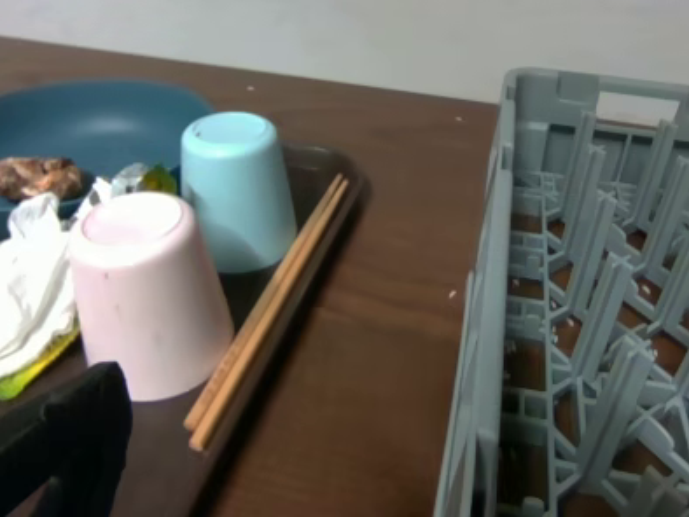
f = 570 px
gripper approach distance the brown food scrap at (21, 177):
29.2 centimetres.
gripper lateral delta to the brown food scrap at (21, 177):
27.3 centimetres left.
